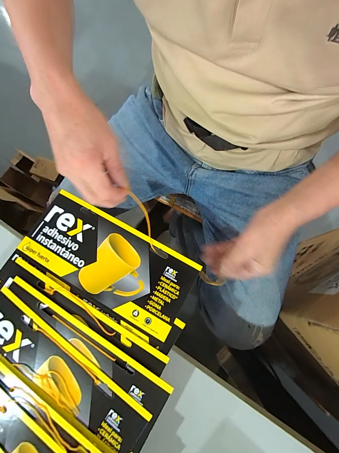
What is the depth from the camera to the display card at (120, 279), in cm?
27.7
